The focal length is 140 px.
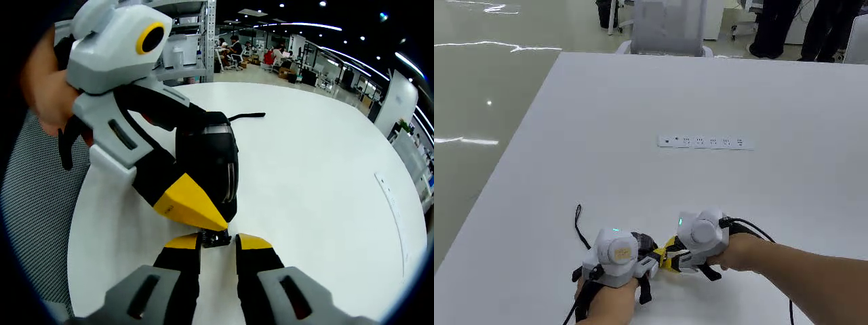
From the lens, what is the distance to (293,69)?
313.7 centimetres

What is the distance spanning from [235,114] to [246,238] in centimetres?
23.9

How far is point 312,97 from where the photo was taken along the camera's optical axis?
42.3cm

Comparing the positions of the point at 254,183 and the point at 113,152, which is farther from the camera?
the point at 254,183

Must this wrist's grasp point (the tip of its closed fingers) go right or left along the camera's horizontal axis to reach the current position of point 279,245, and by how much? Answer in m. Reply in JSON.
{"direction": "right", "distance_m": 0.054}

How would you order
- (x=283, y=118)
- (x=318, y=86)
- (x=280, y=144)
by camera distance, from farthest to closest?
(x=318, y=86) → (x=283, y=118) → (x=280, y=144)

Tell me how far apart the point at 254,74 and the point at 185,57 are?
337.3 cm

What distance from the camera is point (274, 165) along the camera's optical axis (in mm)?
185

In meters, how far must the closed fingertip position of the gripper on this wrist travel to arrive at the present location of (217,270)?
0.04

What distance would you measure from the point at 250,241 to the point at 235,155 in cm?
6.1

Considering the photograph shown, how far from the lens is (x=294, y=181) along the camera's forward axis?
0.547 ft

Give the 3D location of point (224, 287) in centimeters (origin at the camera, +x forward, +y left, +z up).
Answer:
(9.1, -0.4, -10.5)

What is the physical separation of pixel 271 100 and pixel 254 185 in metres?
0.29

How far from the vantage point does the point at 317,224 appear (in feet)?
0.42

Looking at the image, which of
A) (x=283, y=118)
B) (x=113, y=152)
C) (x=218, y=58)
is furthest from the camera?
(x=218, y=58)

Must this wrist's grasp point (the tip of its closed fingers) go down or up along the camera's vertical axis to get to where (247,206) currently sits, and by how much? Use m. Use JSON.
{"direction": "up", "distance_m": 0.020}

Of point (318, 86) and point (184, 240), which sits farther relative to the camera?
point (318, 86)

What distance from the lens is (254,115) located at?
10.40 inches

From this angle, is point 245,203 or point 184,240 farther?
point 245,203

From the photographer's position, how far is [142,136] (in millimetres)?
77

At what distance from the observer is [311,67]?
3316mm

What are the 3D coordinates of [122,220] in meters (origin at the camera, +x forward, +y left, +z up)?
(0.126, 0.109, -0.060)

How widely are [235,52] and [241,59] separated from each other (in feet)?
1.00

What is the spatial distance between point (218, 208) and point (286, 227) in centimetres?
8.1

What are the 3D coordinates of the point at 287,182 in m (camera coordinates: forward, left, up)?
(0.167, -0.087, -0.019)

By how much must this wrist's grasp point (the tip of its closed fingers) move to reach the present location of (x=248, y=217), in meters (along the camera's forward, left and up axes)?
(0.012, -0.026, 0.011)

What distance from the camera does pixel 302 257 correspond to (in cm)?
10.5
